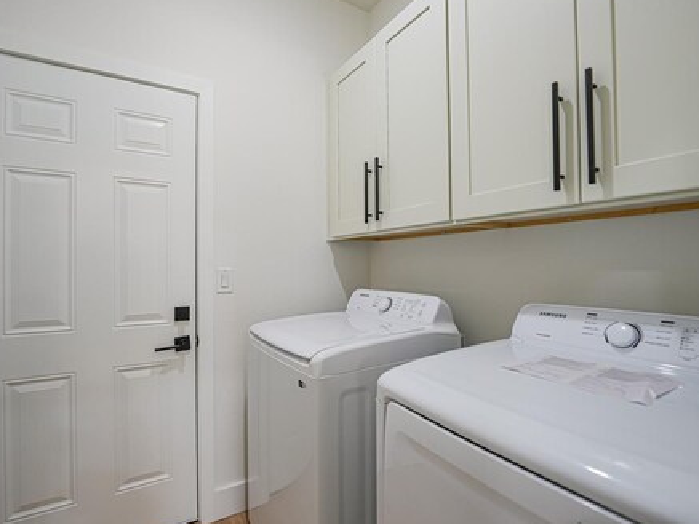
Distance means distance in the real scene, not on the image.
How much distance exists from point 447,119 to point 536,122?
342 millimetres

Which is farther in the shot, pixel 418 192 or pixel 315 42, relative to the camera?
pixel 315 42

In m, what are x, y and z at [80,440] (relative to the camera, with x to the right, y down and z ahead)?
(-1.10, 0.73, 1.44)

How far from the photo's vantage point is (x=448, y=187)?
1327 millimetres

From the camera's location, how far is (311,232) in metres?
2.02

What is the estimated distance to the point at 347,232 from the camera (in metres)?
1.89

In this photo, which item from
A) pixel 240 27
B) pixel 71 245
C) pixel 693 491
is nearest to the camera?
pixel 693 491

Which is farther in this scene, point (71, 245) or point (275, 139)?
point (275, 139)

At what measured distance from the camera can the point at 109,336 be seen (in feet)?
4.95

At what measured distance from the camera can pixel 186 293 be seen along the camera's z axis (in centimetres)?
167

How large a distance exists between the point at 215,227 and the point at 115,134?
556mm

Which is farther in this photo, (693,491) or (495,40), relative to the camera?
(495,40)

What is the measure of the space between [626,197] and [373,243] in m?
1.45

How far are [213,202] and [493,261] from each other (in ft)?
4.29

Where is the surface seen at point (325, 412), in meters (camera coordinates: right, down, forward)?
(-0.08, 0.46, 1.10)

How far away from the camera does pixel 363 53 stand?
1.75 meters

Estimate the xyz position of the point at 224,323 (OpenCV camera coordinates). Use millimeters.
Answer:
(-618, 305, 1766)

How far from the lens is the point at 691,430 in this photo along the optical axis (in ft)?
1.96

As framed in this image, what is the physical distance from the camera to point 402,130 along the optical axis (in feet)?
5.02

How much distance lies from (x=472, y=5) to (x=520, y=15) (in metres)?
0.21

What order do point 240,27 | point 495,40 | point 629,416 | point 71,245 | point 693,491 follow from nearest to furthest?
point 693,491 → point 629,416 → point 495,40 → point 71,245 → point 240,27

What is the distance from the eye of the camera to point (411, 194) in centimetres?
149

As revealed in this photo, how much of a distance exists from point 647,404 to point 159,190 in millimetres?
1789
